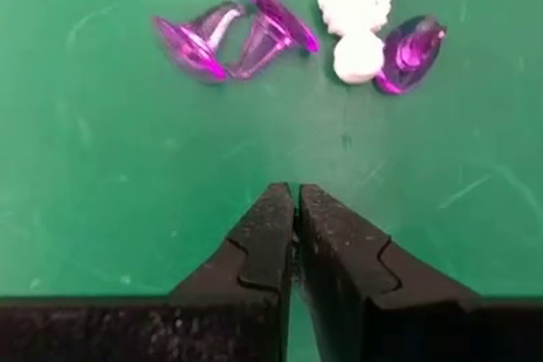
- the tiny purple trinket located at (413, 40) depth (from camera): 12.0 centimeters
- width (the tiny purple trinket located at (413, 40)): 1.4 centimeters
